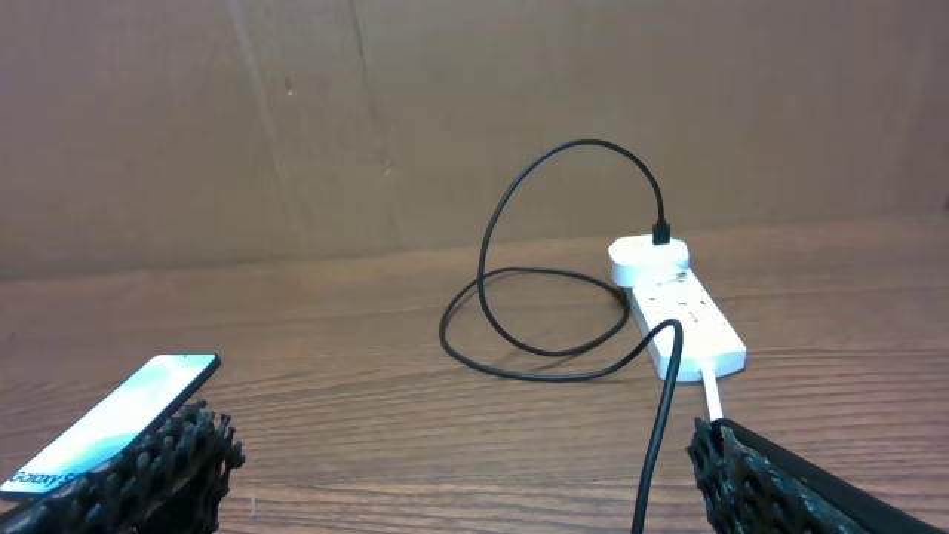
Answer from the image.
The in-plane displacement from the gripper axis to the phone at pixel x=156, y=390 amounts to 28.1 cm left and 20.7 cm down.
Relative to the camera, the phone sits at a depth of 42.4 cm.
